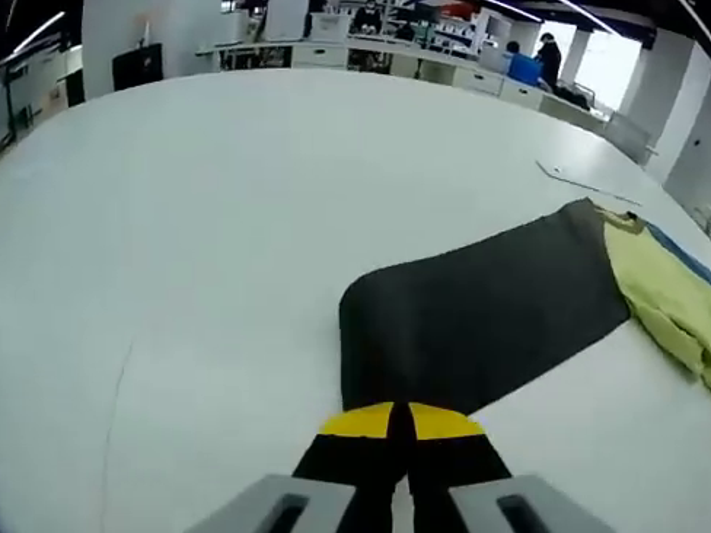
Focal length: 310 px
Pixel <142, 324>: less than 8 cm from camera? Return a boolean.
False
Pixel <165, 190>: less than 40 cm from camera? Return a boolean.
True
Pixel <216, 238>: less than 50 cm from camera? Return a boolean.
True
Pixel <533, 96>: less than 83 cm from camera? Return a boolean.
False
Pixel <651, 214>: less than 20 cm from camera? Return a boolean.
False
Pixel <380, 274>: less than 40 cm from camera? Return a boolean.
True
